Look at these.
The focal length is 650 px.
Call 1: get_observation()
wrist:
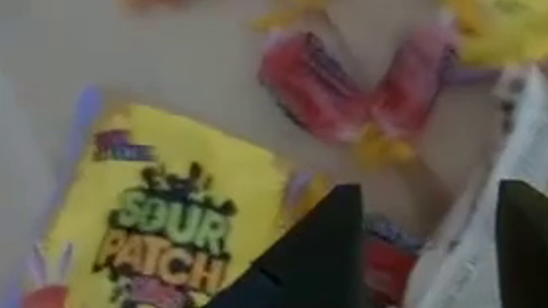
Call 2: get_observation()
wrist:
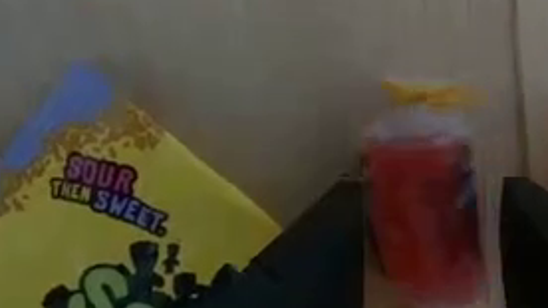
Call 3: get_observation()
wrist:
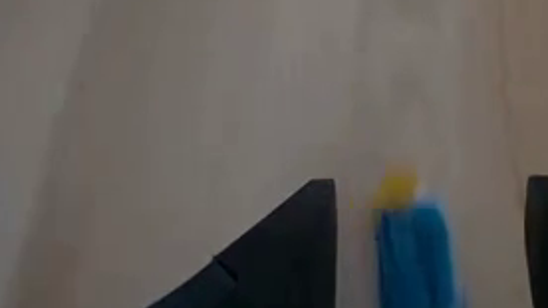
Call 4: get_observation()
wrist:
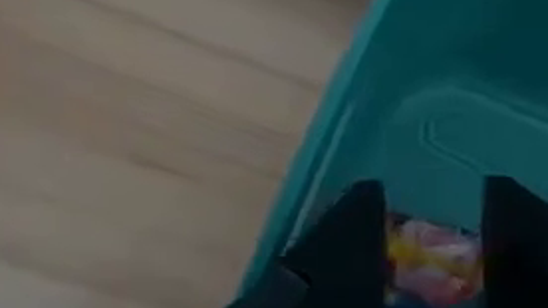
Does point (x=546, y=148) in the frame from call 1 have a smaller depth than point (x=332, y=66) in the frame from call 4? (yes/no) Yes
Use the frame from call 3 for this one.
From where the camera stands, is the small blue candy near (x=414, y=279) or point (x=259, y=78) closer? small blue candy near (x=414, y=279)
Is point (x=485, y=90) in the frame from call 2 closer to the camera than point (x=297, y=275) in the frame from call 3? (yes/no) No
